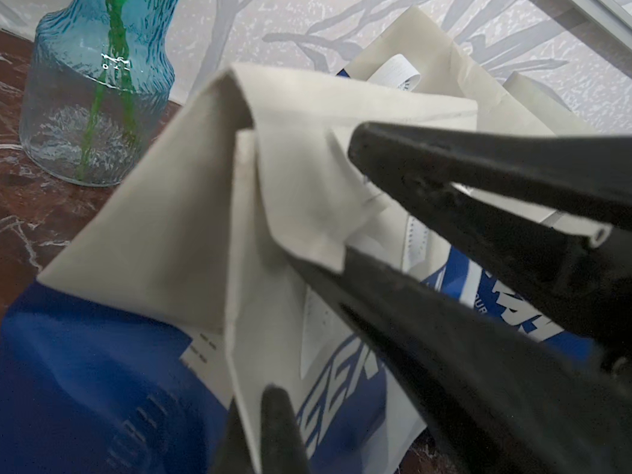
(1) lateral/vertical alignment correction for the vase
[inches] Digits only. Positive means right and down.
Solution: -5.3, -0.3
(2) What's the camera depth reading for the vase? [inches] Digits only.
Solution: 13.3
